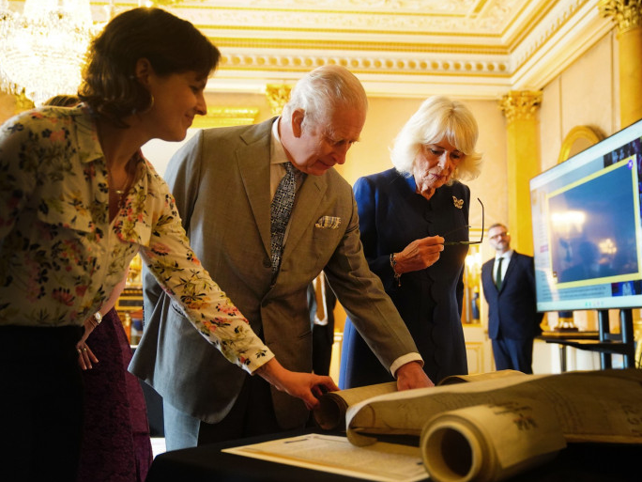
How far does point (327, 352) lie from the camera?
606 centimetres

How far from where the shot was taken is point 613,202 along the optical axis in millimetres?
2793

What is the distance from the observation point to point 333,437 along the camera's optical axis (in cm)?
100

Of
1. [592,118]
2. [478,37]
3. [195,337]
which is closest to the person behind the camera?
[195,337]

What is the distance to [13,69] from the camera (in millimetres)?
5155

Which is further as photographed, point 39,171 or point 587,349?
point 587,349

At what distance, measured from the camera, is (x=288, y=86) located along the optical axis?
8216 mm

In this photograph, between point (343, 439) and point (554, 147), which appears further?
point (554, 147)

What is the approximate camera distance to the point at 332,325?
6.25 m

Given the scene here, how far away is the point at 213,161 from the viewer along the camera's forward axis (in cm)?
164

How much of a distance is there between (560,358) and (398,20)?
442 centimetres

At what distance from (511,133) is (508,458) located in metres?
8.24

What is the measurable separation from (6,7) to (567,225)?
14.2ft

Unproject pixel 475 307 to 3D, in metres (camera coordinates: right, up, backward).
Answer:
(1.93, -0.83, -8.49)

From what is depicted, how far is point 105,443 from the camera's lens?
149cm

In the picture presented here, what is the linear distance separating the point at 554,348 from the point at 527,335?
0.84 metres

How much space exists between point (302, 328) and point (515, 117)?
290 inches

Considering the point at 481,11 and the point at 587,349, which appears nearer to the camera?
the point at 587,349

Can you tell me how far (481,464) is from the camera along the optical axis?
0.65 meters

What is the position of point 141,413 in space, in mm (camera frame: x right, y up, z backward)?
(-533, -512, -2001)

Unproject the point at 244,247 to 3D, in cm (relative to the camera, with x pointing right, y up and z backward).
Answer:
(-18, -2, -158)

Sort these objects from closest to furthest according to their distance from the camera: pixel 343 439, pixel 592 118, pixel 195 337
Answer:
pixel 343 439, pixel 195 337, pixel 592 118

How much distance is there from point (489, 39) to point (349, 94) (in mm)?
7318
